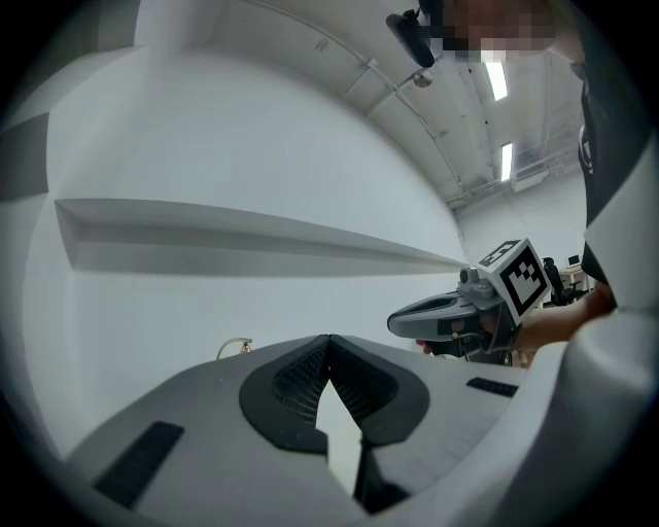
### Identify whichever of the point at (x=306, y=295) and the point at (x=394, y=138) lies farther from the camera.
The point at (x=394, y=138) is further.

### How far off is the point at (x=445, y=242) from whoever took this picture? Answer in m.
1.557 m, roughly.

### Determine whether the point at (x=278, y=155) is located at a distance greater than 0.9 m from the camera. Yes or no?
no

### Camera distance of the point at (x=405, y=363)? Answer in m.
Maybe 0.065 m.

### Depth ordering question: the point at (x=244, y=210) in front of the point at (x=451, y=316) relative to the camera? Yes or no?
no

